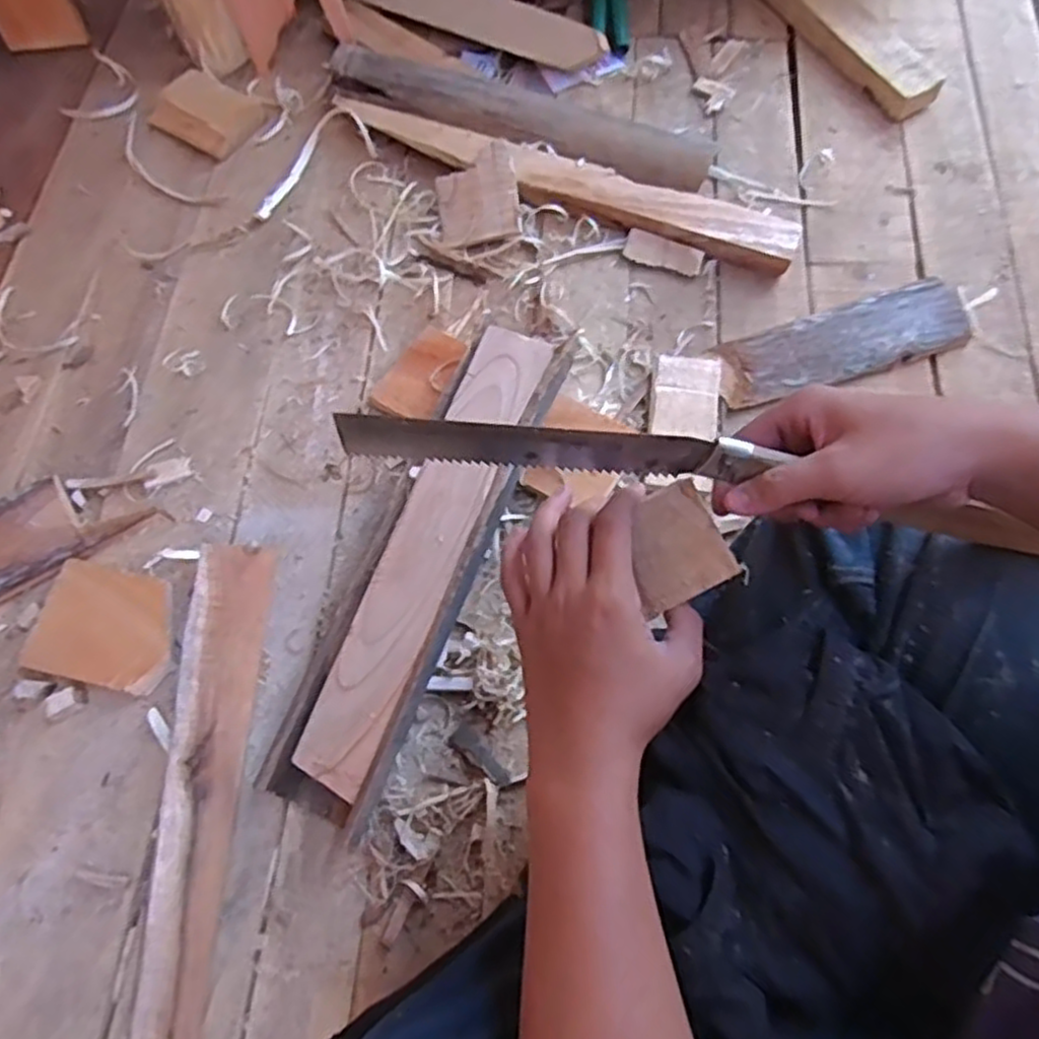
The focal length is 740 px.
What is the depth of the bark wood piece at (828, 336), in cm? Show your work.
Opposite edges: (721, 385), (966, 309)
Real size ≈ 24.2 cm
Size in the image = √((966 − 721)² + (385 − 309)²) = 257 px
Distance from the camera = focal length × real size ÷ size in the image = 740 × 24.2 ÷ 257 = 69.7 cm
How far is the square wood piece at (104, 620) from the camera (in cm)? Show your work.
Opposite edges: (29, 631), (168, 664)
Real size ≈ 11.8 cm
Size in the image = √((168 − 29)² + (664 − 631)²) = 143 px
Distance from the camera = focal length × real size ÷ size in the image = 740 × 11.8 ÷ 143 = 61.1 cm
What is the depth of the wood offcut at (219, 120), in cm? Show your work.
Opposite edges: (162, 88), (253, 135)
Real size ≈ 11.6 cm
Size in the image = √((253 − 162)² + (135 − 88)²) = 102 px
Distance from the camera = focal length × real size ÷ size in the image = 740 × 11.6 ÷ 102 = 84.2 cm
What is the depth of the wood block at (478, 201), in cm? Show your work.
Opposite edges: (493, 142), (493, 242)
Real size ≈ 10.3 cm
Size in the image = 242 − 142 = 100 px
Distance from the camera = focal length × real size ÷ size in the image = 740 × 10.3 ÷ 100 = 76.2 cm
